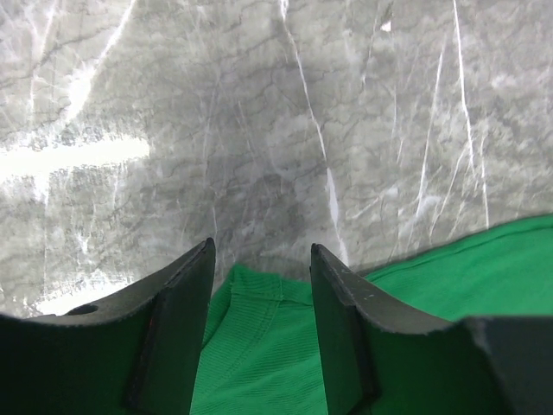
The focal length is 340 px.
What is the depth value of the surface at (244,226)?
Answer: 18.2 cm
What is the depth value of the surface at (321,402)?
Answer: 21.0 cm
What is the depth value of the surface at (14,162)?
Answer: 14.7 cm
